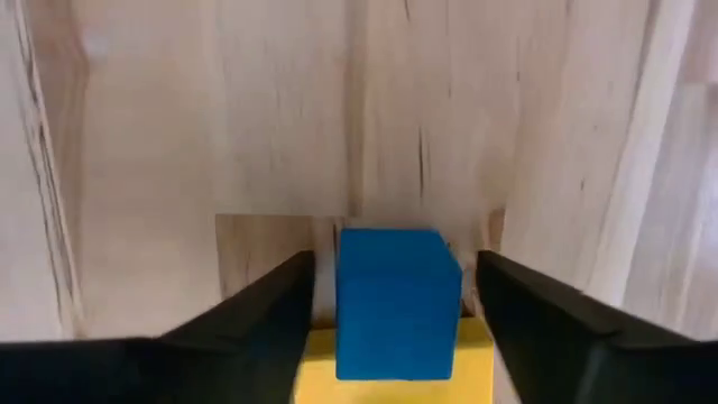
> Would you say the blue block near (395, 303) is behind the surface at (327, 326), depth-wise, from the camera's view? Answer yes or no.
No.
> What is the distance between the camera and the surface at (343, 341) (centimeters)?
About 8.6 centimeters.
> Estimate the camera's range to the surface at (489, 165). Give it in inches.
About 4.3 inches.
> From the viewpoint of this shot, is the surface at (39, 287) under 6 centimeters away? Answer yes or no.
No.
